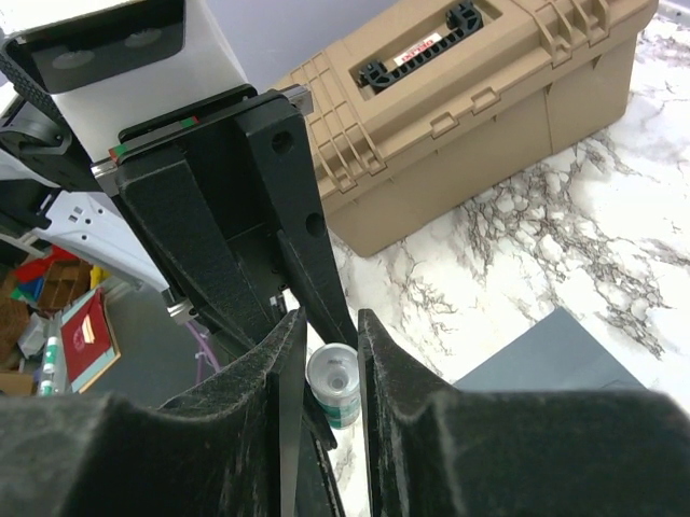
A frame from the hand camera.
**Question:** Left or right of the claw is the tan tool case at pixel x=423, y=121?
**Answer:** Right

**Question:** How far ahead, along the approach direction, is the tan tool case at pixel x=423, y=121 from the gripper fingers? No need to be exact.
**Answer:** 33 centimetres

